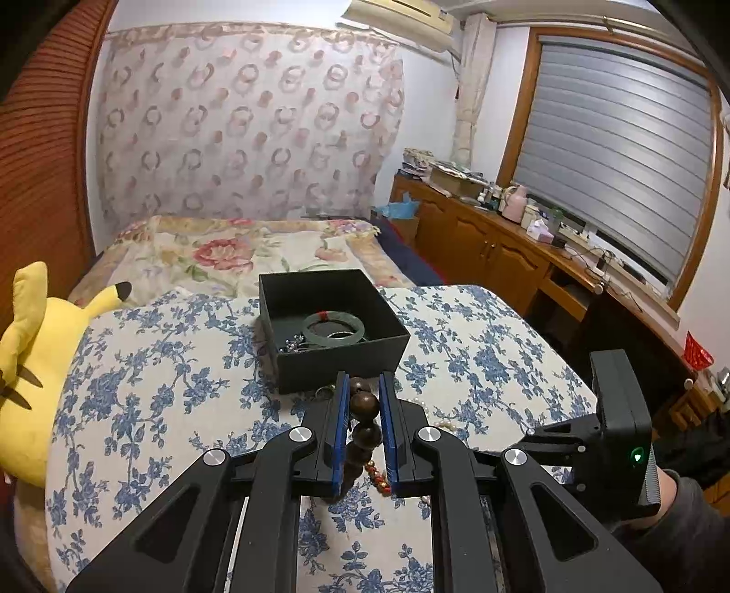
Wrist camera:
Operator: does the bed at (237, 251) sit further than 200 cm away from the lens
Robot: no
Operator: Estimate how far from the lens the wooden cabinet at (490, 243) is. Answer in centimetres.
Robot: about 145.8 cm
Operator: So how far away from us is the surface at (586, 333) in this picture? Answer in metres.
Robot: about 0.674 m
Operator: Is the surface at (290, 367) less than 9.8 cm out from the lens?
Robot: no
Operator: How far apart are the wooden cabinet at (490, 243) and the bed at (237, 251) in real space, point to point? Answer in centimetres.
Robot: about 130.4 cm
